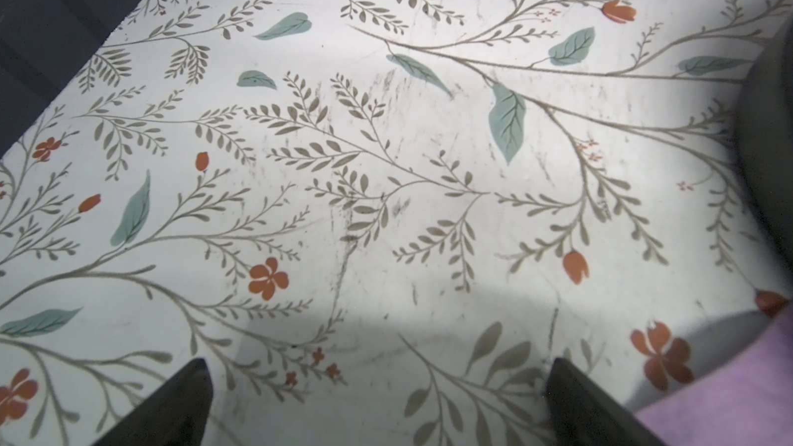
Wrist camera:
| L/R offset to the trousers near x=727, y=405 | Right by 9.6 cm. |
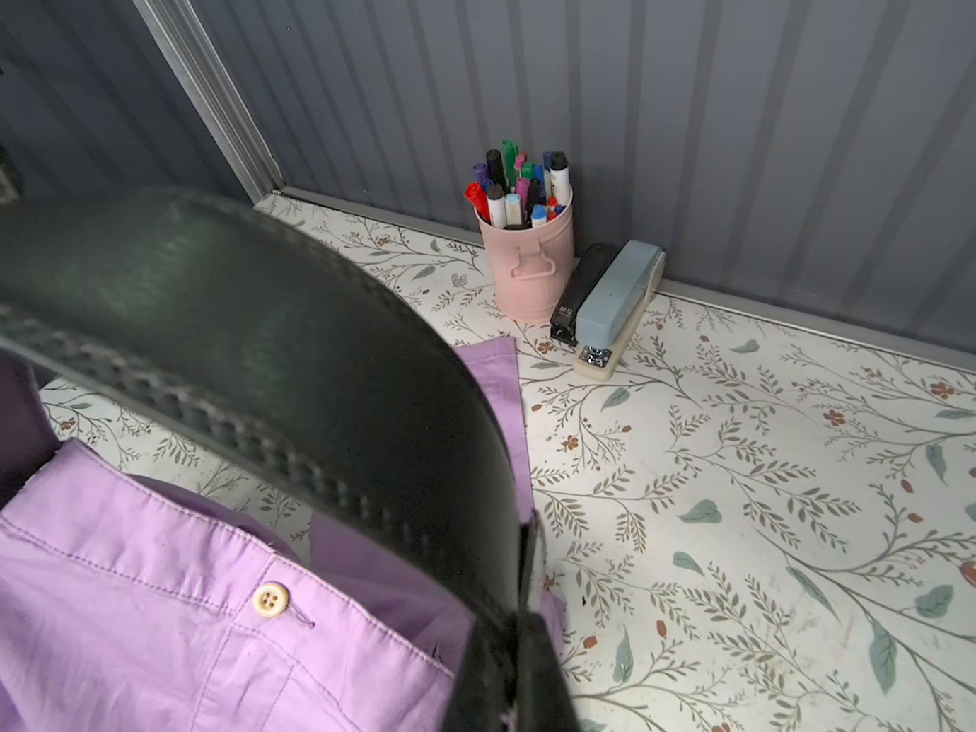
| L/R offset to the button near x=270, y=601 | Left by 11.4 cm. |
